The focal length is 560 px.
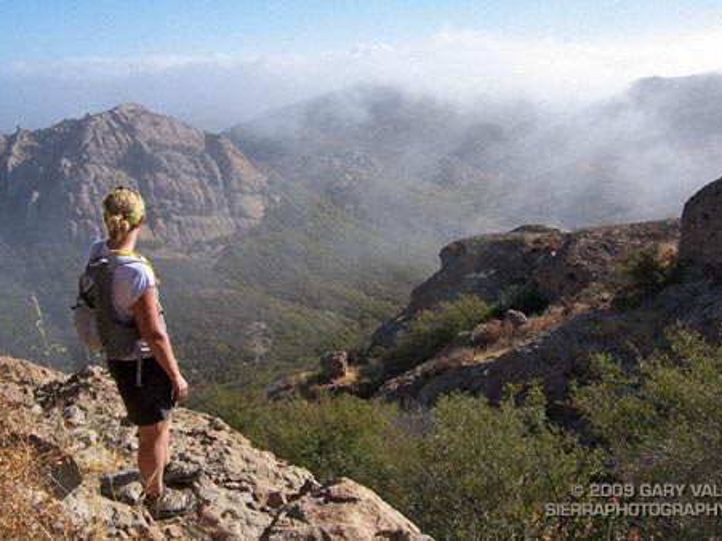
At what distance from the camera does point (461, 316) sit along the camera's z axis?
27122 mm

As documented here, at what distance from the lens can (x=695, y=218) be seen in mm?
16558

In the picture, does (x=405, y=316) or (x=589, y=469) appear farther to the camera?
(x=405, y=316)

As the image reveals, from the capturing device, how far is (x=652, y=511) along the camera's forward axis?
5.65 metres

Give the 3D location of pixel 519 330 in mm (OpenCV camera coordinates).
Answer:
(5352, 2048, 19728)

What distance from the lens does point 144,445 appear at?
4.26 metres

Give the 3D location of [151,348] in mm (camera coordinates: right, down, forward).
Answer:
(-1509, 559, 3941)

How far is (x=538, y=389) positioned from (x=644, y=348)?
6.44 metres

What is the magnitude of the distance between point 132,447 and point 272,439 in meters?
8.63

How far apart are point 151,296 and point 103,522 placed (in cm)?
154

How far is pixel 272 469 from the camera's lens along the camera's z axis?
6251 mm

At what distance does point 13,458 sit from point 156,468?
1.25 metres

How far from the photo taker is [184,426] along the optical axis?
7045 millimetres

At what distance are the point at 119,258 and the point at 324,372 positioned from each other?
27.7 m

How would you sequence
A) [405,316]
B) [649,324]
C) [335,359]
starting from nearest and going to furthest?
[649,324]
[335,359]
[405,316]

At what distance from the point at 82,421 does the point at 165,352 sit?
2.58m

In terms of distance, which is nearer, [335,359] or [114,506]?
[114,506]

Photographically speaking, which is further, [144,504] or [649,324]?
[649,324]

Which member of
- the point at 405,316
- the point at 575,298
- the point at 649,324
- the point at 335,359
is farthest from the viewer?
the point at 405,316

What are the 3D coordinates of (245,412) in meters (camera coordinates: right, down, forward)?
(-3.82, 4.68, 18.37)

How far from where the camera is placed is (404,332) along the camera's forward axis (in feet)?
101

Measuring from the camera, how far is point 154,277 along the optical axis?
396 centimetres

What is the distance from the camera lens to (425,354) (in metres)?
26.8
